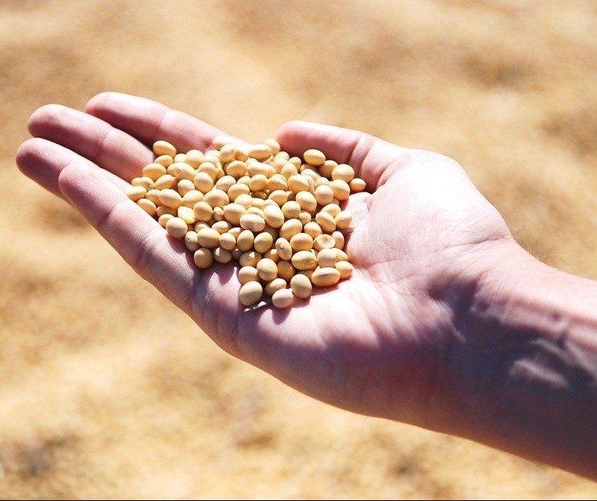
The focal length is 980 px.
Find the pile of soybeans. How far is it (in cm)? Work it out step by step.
Pixel: (254, 213)
Opposite edges: (141, 175), (347, 255)
Size in pixels = sqrt((347 - 141)^2 + (255 - 175)^2) = 221 px
True size ≈ 8.2 cm
Depth = focal length * true size / size in pixels = 980 * 8.2 / 221 = 36.4 cm
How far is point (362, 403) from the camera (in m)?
0.32
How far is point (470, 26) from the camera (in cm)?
51.0
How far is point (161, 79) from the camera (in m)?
0.49
